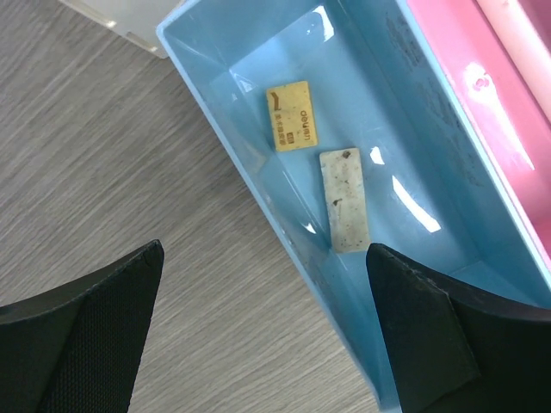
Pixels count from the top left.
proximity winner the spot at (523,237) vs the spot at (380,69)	the spot at (523,237)
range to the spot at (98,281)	3.9 inches
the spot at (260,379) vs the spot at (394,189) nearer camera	the spot at (394,189)
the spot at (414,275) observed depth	4.1 inches
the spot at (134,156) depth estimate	7.9 inches
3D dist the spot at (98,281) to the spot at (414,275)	3.8 inches
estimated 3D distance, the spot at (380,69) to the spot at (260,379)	7.7 inches
